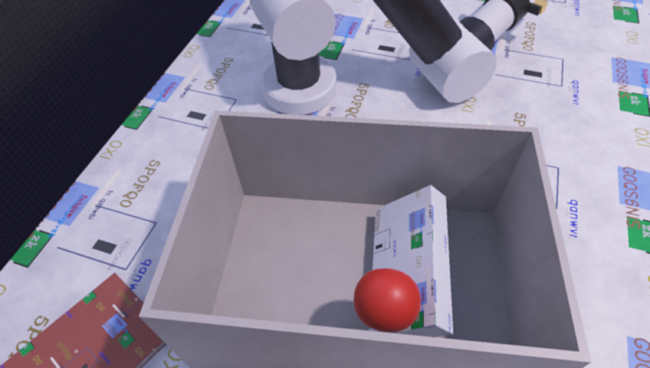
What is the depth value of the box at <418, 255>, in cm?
53.0 cm.
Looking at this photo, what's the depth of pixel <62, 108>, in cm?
86.2 cm.
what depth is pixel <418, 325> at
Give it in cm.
48.1 cm.
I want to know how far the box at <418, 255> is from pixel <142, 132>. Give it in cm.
51.8 cm.
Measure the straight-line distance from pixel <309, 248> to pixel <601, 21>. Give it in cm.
76.9 cm.
